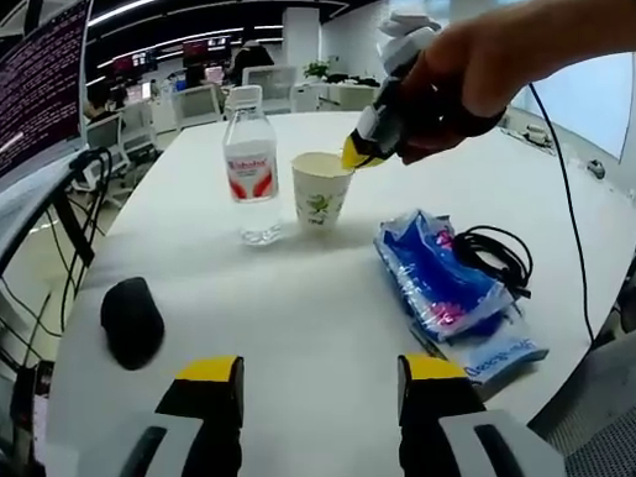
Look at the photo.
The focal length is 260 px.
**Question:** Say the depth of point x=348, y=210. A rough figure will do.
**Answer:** approx. 37 centimeters

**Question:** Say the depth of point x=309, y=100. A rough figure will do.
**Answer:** approx. 302 centimeters

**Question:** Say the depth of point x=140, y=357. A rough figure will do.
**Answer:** approx. 17 centimeters

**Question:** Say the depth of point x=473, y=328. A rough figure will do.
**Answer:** approx. 19 centimeters

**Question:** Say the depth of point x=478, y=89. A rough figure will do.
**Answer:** approx. 13 centimeters

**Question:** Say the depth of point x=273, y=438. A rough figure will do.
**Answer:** approx. 13 centimeters

